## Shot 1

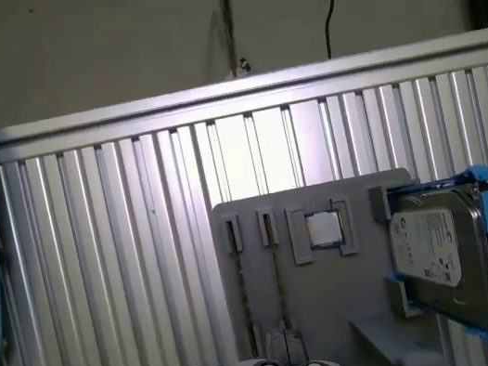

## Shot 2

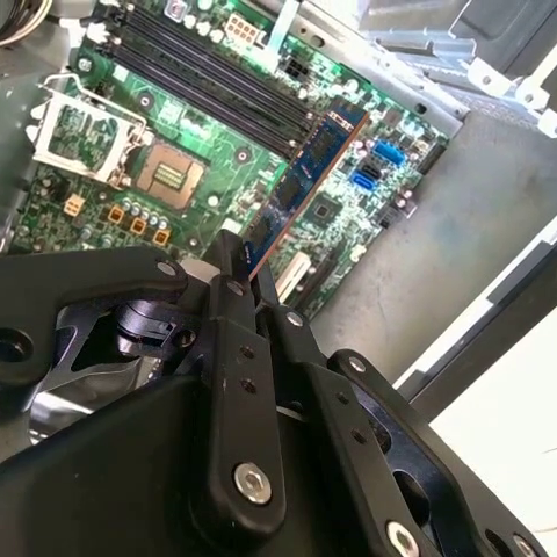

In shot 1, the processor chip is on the right.
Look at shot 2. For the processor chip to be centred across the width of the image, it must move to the right.
